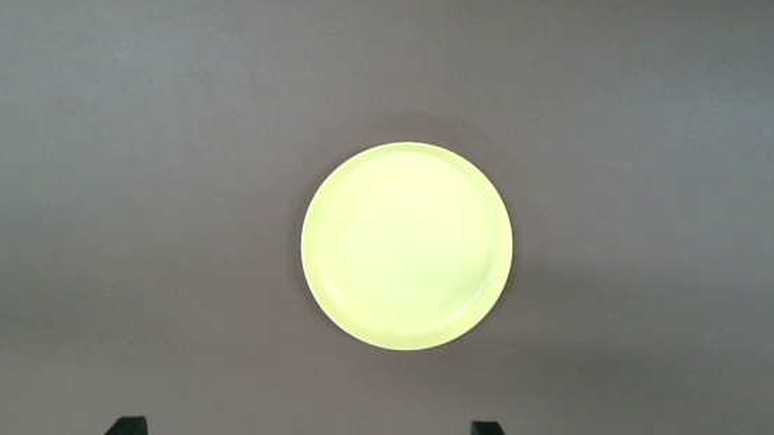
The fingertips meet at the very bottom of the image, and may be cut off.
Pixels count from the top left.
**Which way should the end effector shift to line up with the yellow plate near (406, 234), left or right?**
right

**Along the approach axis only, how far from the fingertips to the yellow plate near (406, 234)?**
333 millimeters

